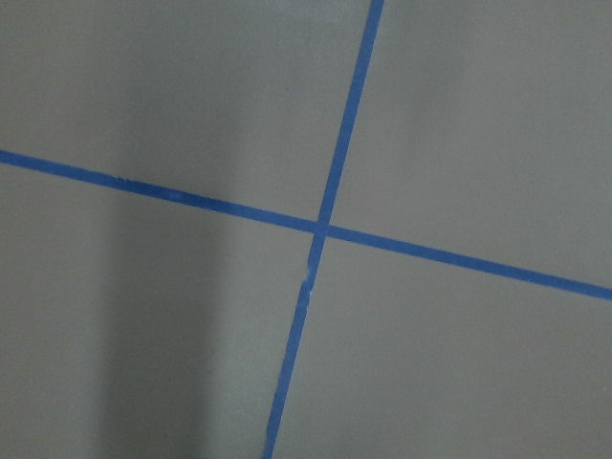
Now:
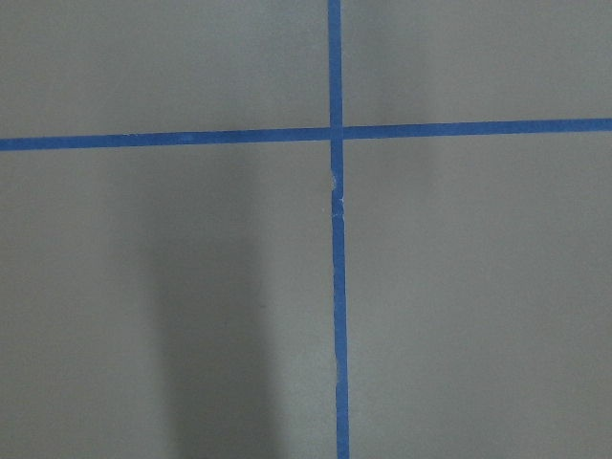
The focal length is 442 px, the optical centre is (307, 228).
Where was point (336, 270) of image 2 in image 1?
[288, 359]
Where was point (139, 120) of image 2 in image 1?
[130, 166]
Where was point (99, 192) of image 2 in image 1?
[72, 226]
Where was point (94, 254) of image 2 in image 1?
[49, 287]
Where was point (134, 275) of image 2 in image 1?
[84, 318]
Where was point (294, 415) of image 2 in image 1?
out of view
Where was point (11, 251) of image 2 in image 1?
out of view
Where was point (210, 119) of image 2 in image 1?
[202, 182]
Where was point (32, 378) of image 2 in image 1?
out of view
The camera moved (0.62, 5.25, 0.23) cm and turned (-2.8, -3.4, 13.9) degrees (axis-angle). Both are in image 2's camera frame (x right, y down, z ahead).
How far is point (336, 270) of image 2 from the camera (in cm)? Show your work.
In image 1: (288, 359)
Lens distortion: small
Without the rotation = (288, 359) rotated by (2.8, 3.4, -13.9) degrees = (343, 334)
Shift in y = 334 - 270 = 64 px
Pixels from centre = 334 - 228 = 106 px
Depth = (focal length * move down - pixels from centre * move ahead) / shift = (442 * 5.25 - 106 * 0.23) / 64 = (2320.5 - 24.38) / 64 = 2296.12 / 64 = 35.9 cm
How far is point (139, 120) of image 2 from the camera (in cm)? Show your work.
In image 1: (130, 166)
Lens distortion: small
Without the rotation = (130, 166) rotated by (2.8, 3.4, -13.9) degrees = (147, 186)
Shift in y = 186 - 120 = 66 px
Pixels from centre = 186 - 228 = -42 px
Depth = (focal length * move down - pixels from centre * move ahead) / shift = (442 * 5.25 - (-42) * 0.23) / 66 = (2320.5 - (-9.66)) / 66 = 2330.16 / 66 = 35.3 cm
